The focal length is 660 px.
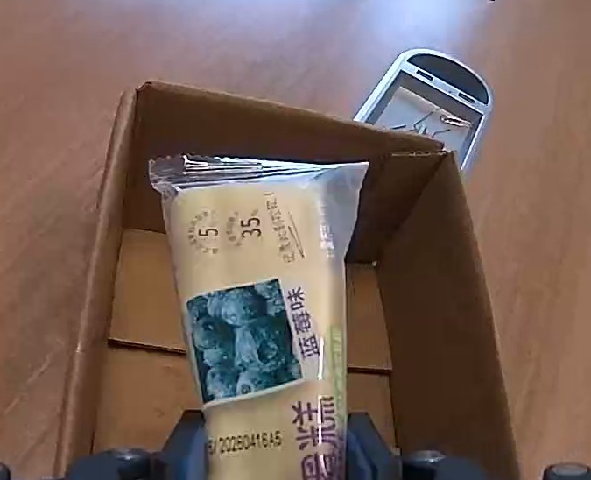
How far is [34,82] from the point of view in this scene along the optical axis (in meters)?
0.408

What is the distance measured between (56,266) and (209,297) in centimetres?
20.2

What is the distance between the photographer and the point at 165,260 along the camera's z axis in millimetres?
337

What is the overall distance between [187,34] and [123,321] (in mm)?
262

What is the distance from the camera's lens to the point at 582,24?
0.695 meters

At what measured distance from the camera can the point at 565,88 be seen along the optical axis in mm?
583

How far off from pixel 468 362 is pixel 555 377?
0.146 meters

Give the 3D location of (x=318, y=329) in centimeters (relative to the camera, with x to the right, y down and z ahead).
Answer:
(0.5, 2.1, 15.3)

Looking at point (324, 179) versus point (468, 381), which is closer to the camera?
point (324, 179)

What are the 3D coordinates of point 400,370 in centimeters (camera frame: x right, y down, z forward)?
(5.3, 6.5, 32.2)

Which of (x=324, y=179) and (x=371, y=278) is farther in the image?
(x=371, y=278)

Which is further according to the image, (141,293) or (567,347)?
(567,347)

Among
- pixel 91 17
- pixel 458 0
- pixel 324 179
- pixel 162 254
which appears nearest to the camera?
pixel 324 179

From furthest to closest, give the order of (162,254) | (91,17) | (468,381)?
(91,17), (162,254), (468,381)

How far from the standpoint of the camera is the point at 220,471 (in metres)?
0.139

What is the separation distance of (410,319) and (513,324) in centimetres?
10.4

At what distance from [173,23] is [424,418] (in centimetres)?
35.4

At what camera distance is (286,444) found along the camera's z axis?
142 mm

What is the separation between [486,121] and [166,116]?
310mm

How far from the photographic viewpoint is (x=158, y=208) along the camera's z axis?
334mm

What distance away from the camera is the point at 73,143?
0.384 meters

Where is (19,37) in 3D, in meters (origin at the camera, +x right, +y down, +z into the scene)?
(-0.201, -0.151, 0.434)

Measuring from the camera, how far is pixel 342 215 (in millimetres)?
181
